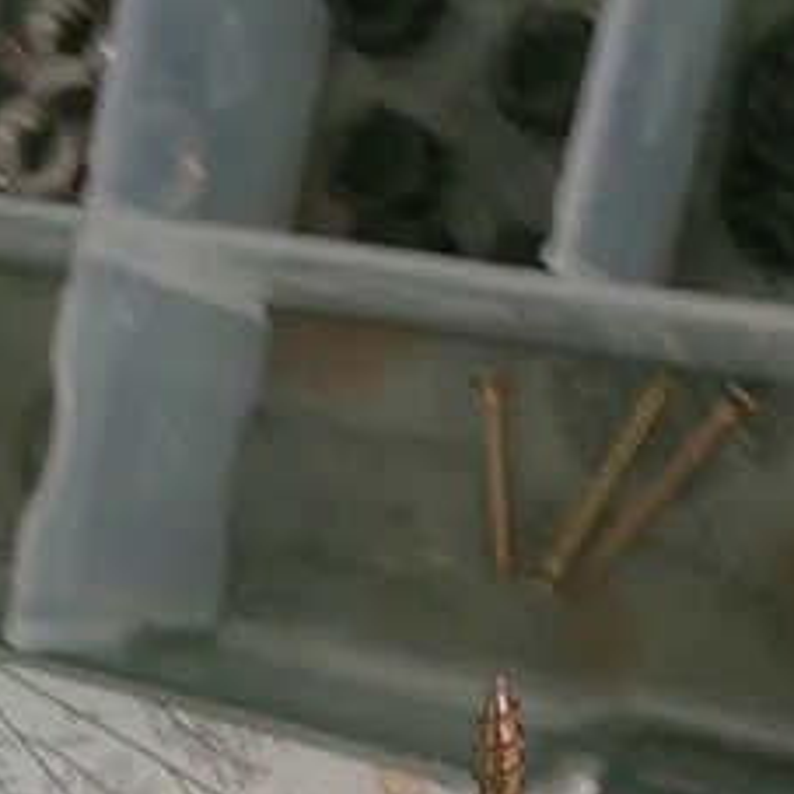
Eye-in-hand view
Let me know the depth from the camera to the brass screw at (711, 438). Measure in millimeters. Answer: Its depth is about 219 millimeters.
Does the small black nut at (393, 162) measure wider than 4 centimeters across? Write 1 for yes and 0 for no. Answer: 0
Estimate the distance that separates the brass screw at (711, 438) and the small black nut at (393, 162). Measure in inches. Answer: Roughly 2.8 inches in a straight line.
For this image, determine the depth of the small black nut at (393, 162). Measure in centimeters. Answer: 23.0 centimeters or so.
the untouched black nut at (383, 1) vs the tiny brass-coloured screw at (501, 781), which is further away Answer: The untouched black nut lies farther out.
